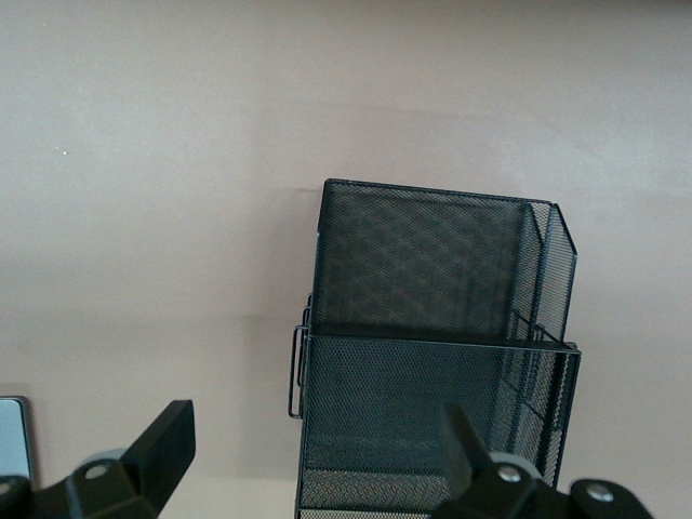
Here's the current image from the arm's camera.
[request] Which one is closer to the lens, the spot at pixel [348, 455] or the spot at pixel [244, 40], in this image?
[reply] spot at pixel [244, 40]
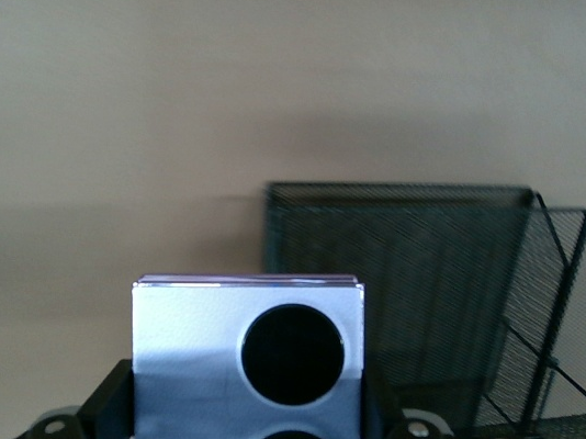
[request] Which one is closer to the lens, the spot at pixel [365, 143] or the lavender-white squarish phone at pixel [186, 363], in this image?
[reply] lavender-white squarish phone at pixel [186, 363]
